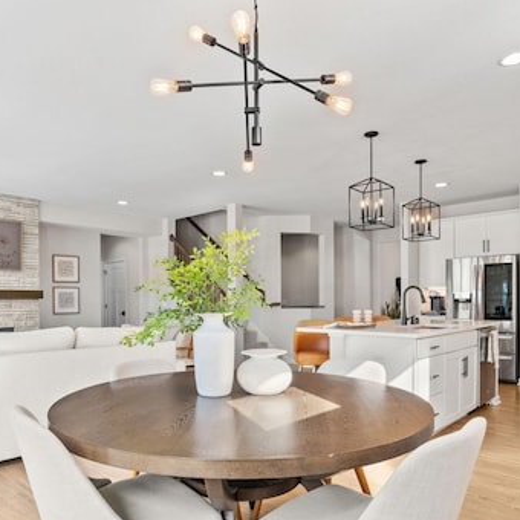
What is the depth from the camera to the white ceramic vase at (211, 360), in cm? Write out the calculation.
Edge pixels: (213, 313), (213, 398)
Physical size across the view ≈ 32.7 cm
Size in pixels = 398 − 313 = 85 px
Focal length ≈ 450 px
Distance = focal length × physical size ÷ size in pixels = 450 × 32.7 ÷ 85 = 173.1 cm
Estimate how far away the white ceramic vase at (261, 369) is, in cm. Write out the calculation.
Edge pixels: (235, 372), (293, 372)
Physical size across the view ≈ 22.2 cm
Size in pixels = 293 − 235 = 58 px
Distance = focal length × physical size ÷ size in pixels = 450 × 22.2 ÷ 58 = 172.2 cm
